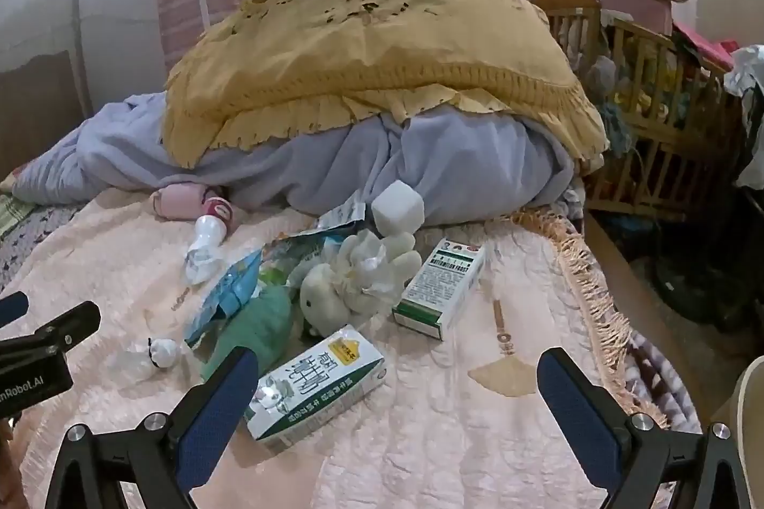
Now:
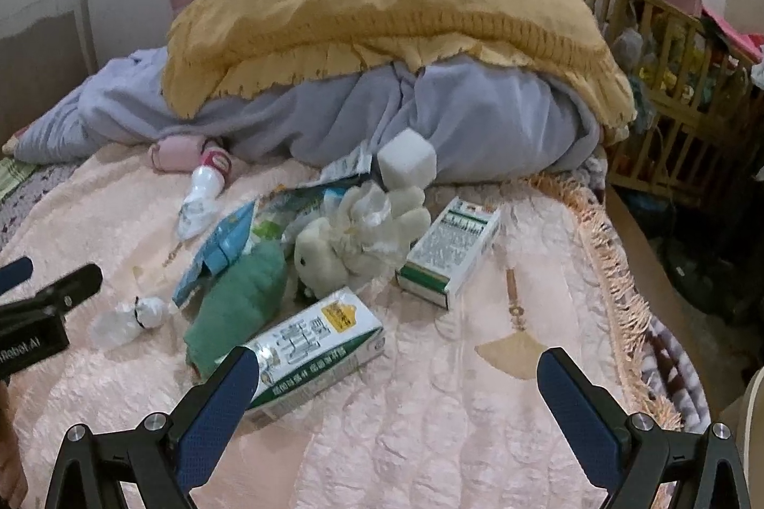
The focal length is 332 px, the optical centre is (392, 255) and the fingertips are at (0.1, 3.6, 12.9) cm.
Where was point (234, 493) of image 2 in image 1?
out of view
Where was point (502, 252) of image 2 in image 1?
[488, 285]
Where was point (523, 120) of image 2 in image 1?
[502, 162]
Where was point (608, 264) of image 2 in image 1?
[587, 288]
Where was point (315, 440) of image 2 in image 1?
[328, 461]
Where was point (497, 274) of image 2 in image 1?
[484, 305]
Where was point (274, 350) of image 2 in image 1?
[287, 383]
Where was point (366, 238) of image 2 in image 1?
[364, 280]
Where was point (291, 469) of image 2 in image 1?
[307, 488]
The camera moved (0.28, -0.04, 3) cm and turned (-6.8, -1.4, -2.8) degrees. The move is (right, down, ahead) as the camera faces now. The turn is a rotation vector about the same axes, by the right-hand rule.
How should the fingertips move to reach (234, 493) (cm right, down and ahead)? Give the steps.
Match in image 1: out of view, so can't triangulate
Depth ≈ 15.6 cm
Right of the camera ≈ -10.3 cm
Down from the camera ≈ 15.5 cm
Offset = (right, down, depth) - fingertips = (-10.3, 15.5, 15.6) - (0.1, 3.6, 12.9) = (-10.4, 11.9, 2.7) cm
Would closing now pinch that exact spot? no
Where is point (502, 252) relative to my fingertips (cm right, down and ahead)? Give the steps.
Match in image 1: (488, 285)
Lens distortion: small
With the camera's turn undone = (488, 285) rotated by (6.8, 1.4, 2.8) degrees = (496, 250)
Parallax in x = 496 - 502 = -6 px, too small to triangulate
Depth ≈ 29.2 cm
Right of the camera ≈ 10.0 cm
Down from the camera ≈ -0.3 cm
Offset = (right, down, depth) - fingertips = (10.0, -0.3, 29.2) - (0.1, 3.6, 12.9) = (9.9, -3.9, 16.3) cm
Would closing now pinch that exact spot? no
